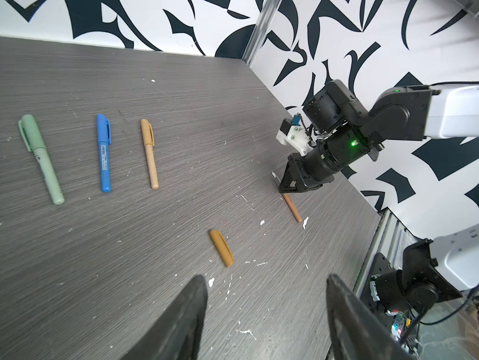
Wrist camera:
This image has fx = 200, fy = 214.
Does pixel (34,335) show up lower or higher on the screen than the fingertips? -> Pixel (34,335) is lower in the shot.
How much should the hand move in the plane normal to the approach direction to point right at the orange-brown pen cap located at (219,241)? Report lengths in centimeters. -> Shift 6.7 cm left and 14.6 cm down.
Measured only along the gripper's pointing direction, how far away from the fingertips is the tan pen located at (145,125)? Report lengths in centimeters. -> 30.6 cm in the pointing direction.
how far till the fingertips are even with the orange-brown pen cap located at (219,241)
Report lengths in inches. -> Close to 7.0 in.
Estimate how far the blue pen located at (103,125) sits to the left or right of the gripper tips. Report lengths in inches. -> My estimate is 10.2 in left.
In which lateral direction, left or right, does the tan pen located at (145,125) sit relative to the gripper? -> Left, no doubt.
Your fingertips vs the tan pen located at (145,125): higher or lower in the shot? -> The fingertips are lower in the shot.
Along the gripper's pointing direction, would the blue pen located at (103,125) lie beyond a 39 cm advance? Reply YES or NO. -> NO
